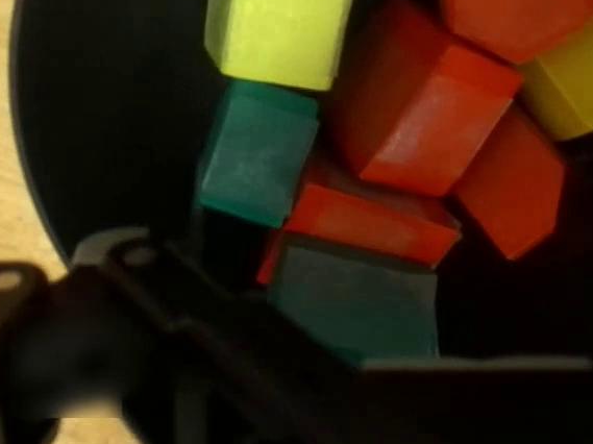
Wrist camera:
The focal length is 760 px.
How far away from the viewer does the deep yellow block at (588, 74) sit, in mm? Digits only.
192
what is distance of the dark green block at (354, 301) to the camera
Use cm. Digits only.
18.3
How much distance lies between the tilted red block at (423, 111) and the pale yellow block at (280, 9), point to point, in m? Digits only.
0.042
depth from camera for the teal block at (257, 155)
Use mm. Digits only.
190
